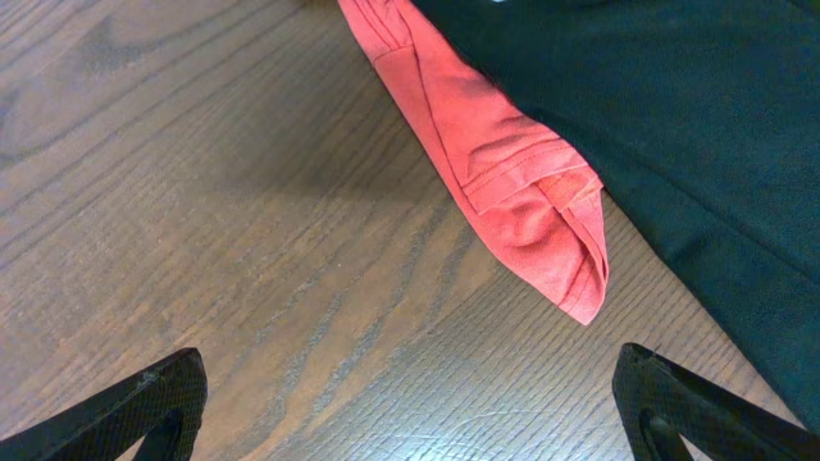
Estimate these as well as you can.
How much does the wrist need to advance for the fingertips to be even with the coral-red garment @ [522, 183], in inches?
The coral-red garment @ [522, 183] is 5.2 inches ahead.
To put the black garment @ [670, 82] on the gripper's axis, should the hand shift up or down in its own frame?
Shift up.
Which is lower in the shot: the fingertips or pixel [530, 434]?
In the shot, pixel [530, 434] appears lower than the fingertips.
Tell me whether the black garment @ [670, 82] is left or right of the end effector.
Right.
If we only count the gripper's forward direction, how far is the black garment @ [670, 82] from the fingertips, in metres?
Looks like 0.169 metres.
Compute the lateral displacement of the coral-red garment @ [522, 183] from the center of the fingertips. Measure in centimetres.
Maybe 5.8 centimetres to the right.
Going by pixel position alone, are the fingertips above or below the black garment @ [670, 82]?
In the image, the fingertips are below the black garment @ [670, 82].
